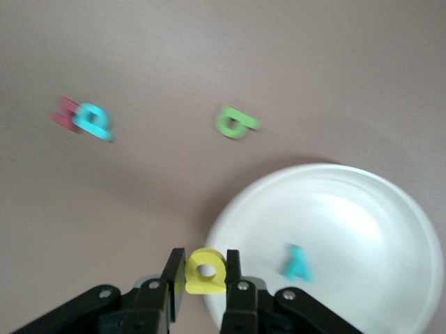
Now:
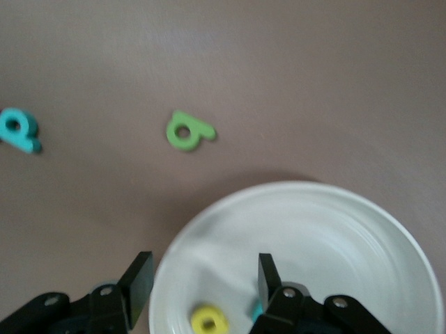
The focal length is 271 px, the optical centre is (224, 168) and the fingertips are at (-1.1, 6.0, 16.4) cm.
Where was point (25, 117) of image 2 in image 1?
[101, 112]
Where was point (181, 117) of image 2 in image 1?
[230, 111]
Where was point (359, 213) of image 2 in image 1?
[369, 187]
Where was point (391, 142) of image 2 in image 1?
[401, 131]
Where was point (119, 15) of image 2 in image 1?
[177, 26]
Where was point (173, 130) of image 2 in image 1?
[223, 122]
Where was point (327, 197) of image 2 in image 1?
[347, 176]
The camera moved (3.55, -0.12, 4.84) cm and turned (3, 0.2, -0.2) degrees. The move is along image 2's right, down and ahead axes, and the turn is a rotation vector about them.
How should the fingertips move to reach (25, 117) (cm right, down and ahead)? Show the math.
Same point in image 1: (101, 112)
Lens distortion: small
Corrected for the turn = (101, 112) rotated by (-3, -0.2, 0.2) degrees = (101, 126)
Parallax in x = 101 − 25 = 76 px
Pixels from centre = 101 − 224 = -123 px
Depth = (focal length × move right − pixels from centre × move ahead) ÷ parallax = (271 × 3.55 − (-123) × 4.84) ÷ 76 = (962.05 − (-595.32)) ÷ 76 = 1557.37 ÷ 76 = 20.5 cm
Right of the camera ≈ -15.3 cm
Down from the camera ≈ -3.9 cm
From the fingertips = (right, down, depth) − fingertips = (-15.3, -3.9, 20.5) − (-1.1, 6.0, 16.4) = (-14.2, -9.9, 4.1) cm
Would the fingertips close on that exact spot? no
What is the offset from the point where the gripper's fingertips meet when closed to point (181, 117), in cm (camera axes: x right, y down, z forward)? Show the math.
Same point in image 1: (230, 111)
Lens distortion: small
Corrected for the turn = (230, 111) rotated by (-3, -0.2, 0.2) degrees = (229, 126)
Parallax in x = 229 − 181 = 48 px
Pixels from centre = 229 − 224 = 5 px
Depth = (focal length × move right − pixels from centre × move ahead) ÷ parallax = (271 × 3.55 − 5 × 4.84) ÷ 48 = (962.05 − 24.2) ÷ 48 = 937.85 ÷ 48 = 19.5 cm
Right of the camera = (x − centre x) × depth ÷ focal length = (181 − 224) × 19.5 ÷ 271 = -3.1 cm
Down from the camera = (y − centre y) × depth ÷ focal length = (117 − 168) × 19.5 ÷ 271 = -3.7 cm
From the fingertips = (right, down, depth) − fingertips = (-3.1, -3.7, 19.5) − (-1.1, 6.0, 16.4) = (-2.0, -9.7, 3.1) cm
Would the fingertips close on that exact spot? no
